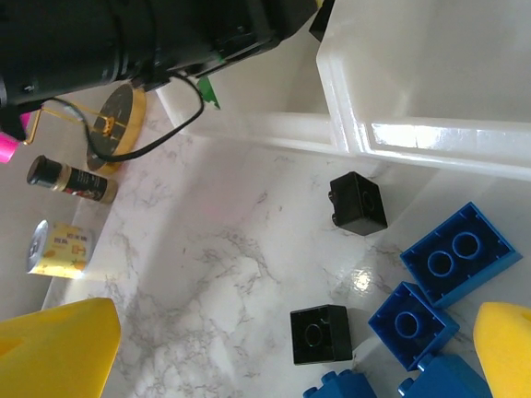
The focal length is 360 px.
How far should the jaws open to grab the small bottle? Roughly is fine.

The true width of the small bottle is 4 cm.

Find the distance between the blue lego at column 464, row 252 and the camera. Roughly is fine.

The camera's distance to the blue lego at column 464, row 252 comes out to 18 cm.

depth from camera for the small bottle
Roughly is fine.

From the look of it, the small bottle is 47 cm from the camera.

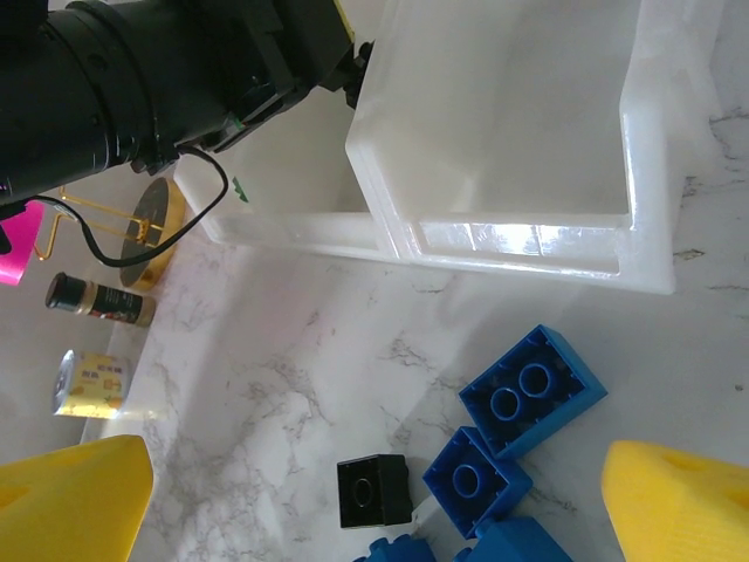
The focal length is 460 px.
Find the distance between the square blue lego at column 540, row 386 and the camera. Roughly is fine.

The camera's distance to the square blue lego at column 540, row 386 comes out to 19 cm.

